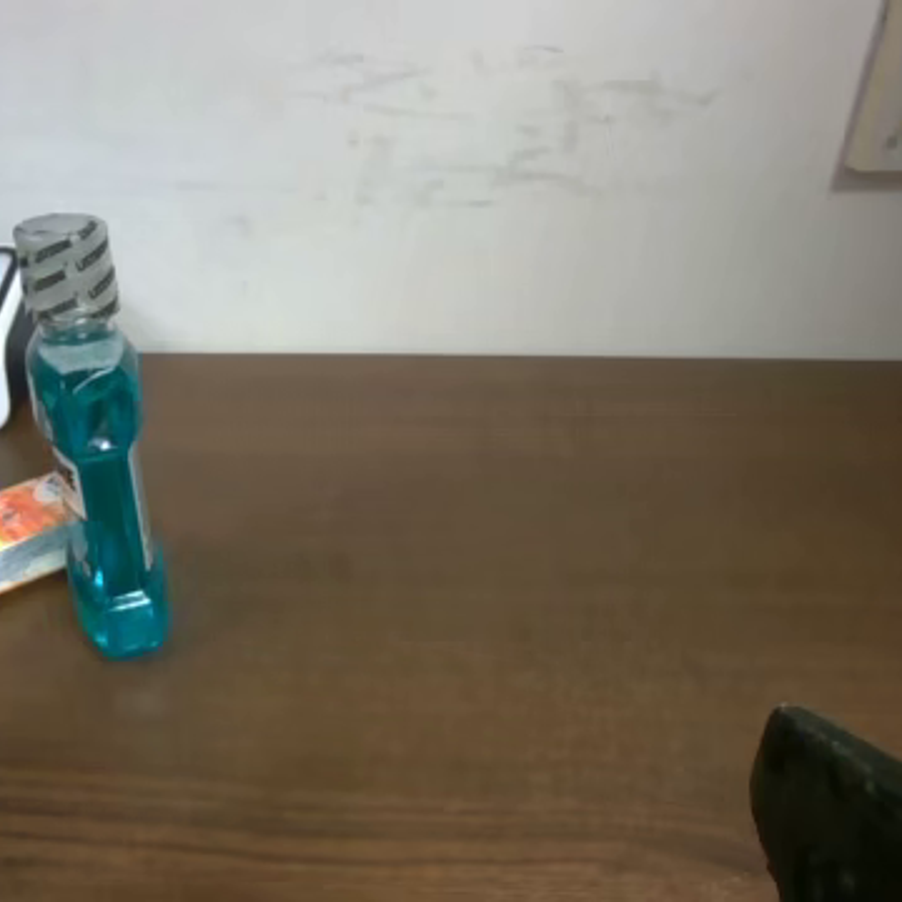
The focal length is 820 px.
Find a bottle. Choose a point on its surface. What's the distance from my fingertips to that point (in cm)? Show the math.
Where the fingertips would meet: at (354, 747), depth: about 9.5 cm
Bottle: at (81, 362), depth: about 27.8 cm
Ahead = object depth - fingertip depth = 27.8 - 9.5 = 18.3 cm
Right of the fingertips: about -9.4 cm
Down from the fingertips: about -6.5 cm
Distance = sqrt(ahead^2 + right^2 + down^2) = sqrt(18.3^2 + (-9.4)^2 + (-6.5)^2) = 21.6 cm
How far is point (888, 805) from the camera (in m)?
0.072
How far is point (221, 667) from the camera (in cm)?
33.7
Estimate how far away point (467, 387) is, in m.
0.579
